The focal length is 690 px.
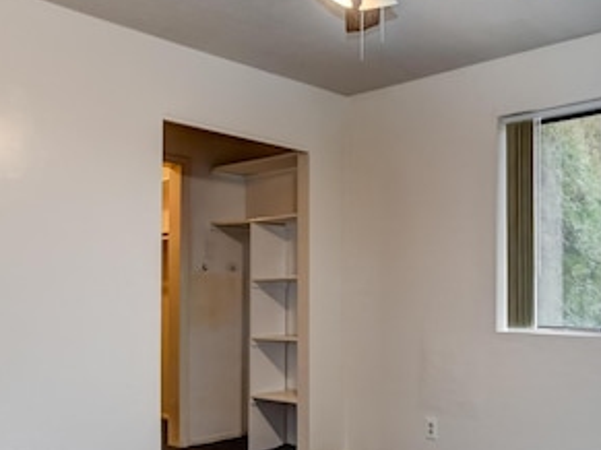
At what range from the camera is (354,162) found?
474 cm

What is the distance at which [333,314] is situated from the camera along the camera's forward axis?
464 cm

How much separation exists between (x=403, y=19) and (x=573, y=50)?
0.96 metres

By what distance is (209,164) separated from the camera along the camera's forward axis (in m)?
5.44

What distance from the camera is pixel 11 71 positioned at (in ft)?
11.0

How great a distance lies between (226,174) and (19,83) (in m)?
2.28

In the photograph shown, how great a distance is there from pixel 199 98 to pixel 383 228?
1412 millimetres

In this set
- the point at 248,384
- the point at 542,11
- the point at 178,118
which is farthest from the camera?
the point at 248,384

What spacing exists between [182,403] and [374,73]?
9.09 feet

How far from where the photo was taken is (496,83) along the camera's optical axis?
12.9 ft

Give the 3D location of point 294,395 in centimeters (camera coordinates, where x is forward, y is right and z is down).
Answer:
(479, -3, 120)

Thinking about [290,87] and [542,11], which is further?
[290,87]

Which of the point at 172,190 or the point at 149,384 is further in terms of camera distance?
the point at 172,190

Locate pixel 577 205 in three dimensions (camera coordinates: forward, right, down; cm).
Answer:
(370, 155, -11)

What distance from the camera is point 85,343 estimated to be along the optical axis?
3473 mm

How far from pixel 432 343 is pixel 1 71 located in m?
2.71

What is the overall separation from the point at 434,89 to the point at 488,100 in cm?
40

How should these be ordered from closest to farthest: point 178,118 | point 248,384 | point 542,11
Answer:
point 542,11, point 178,118, point 248,384

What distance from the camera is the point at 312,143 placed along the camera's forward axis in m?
4.61

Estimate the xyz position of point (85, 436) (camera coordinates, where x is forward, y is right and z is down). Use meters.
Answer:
(3.43, -1.04, 1.05)

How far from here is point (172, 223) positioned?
5366 millimetres

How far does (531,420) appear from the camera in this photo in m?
3.61

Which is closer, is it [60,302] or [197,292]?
[60,302]
